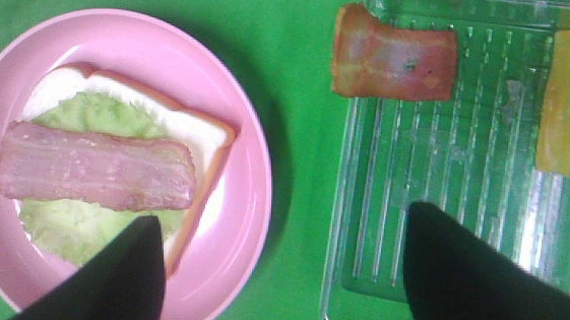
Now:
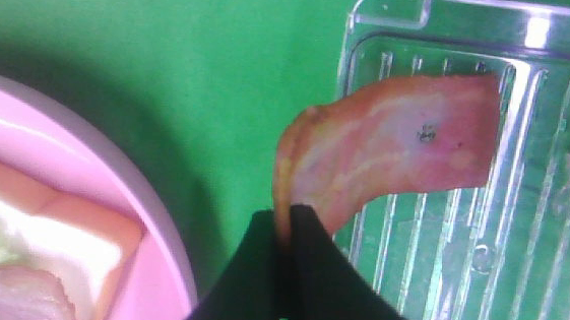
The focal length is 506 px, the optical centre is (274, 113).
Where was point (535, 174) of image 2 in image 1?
[489, 95]
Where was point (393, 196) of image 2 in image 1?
[398, 112]
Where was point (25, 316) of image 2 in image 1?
[163, 173]
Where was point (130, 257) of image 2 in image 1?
[228, 146]
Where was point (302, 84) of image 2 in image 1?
hidden
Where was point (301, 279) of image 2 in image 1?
on the gripper
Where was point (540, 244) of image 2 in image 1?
[496, 144]
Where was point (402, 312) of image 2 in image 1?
[406, 195]
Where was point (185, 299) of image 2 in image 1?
[267, 156]
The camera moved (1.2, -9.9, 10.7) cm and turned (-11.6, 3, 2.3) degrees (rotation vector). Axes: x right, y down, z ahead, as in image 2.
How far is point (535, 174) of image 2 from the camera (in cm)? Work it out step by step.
In image 1: (489, 95)
Lens distortion: small
Without the rotation = (489, 95) rotated by (11.6, -3, -2.3) degrees = (461, -17)
Shift in y = -17 − 174 = -191 px
Pixels from centre = -17 − 113 = -130 px
Depth = (focal length × move down − pixels from centre × move ahead) / shift = (506 × (-9.9) − (-130) × 10.7) / (-191) = (-5009.4 − (-1391)) / (-191) = -3618.4 / (-191) = 18.9 cm
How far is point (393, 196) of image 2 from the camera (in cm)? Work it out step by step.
In image 1: (398, 112)
Lens distortion: small
Without the rotation = (398, 112) rotated by (11.6, -3, -2.3) degrees = (370, 4)
Shift in y = 4 − 196 = -192 px
Pixels from centre = 4 − 113 = -109 px
Depth = (focal length × move down − pixels from centre × move ahead) / shift = (506 × (-9.9) − (-109) × 10.7) / (-192) = (-5009.4 − (-1166.3)) / (-192) = -3843.1 / (-192) = 20.0 cm
